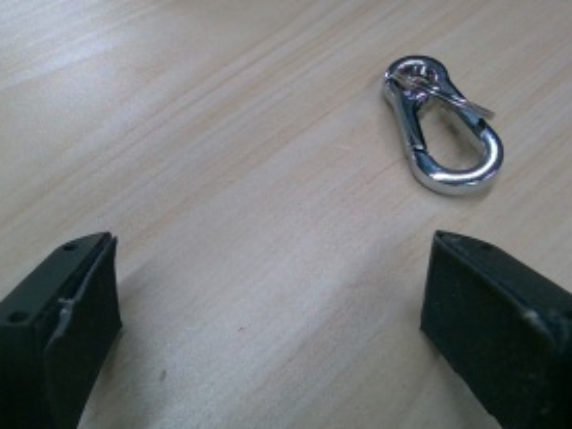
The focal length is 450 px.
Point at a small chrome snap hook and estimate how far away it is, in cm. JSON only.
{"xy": [419, 83], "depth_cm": 13.4}
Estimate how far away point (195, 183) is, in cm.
12.6
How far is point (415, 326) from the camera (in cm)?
10.7
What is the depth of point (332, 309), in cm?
10.8
